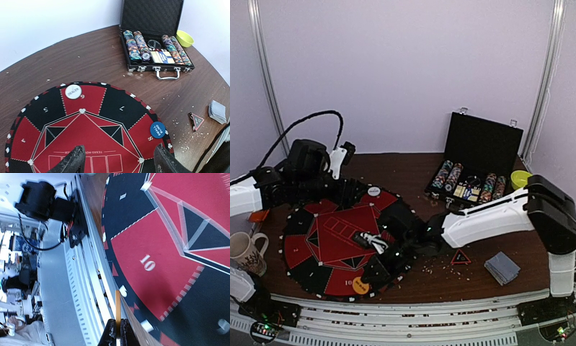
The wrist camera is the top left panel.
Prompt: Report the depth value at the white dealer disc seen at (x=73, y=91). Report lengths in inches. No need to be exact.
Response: approximately 13 in

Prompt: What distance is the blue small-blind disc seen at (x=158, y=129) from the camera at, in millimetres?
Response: approximately 314 mm

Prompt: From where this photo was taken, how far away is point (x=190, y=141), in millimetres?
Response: approximately 312 mm

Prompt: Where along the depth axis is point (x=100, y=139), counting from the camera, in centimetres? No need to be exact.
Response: approximately 28 cm

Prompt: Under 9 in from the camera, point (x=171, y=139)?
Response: no

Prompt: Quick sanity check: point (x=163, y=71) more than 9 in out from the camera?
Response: yes

